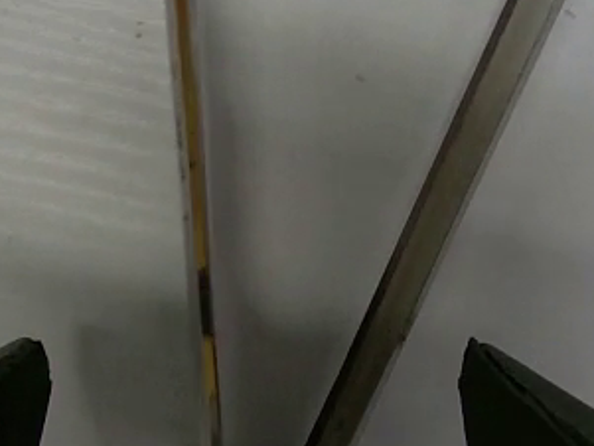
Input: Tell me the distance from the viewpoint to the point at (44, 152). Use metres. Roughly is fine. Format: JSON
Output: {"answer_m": 0.15}
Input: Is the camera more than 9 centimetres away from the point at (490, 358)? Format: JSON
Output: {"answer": true}
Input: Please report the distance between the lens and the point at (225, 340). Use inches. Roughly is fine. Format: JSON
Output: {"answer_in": 6}
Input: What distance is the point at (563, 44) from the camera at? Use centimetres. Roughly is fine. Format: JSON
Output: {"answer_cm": 15}
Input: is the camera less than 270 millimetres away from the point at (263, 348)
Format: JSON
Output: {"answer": true}
